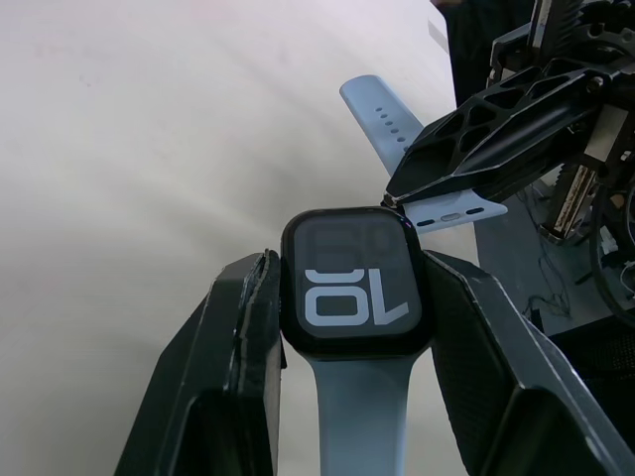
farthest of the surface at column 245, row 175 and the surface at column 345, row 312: The surface at column 245, row 175
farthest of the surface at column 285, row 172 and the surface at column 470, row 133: The surface at column 285, row 172
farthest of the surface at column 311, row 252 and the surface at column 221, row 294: The surface at column 311, row 252
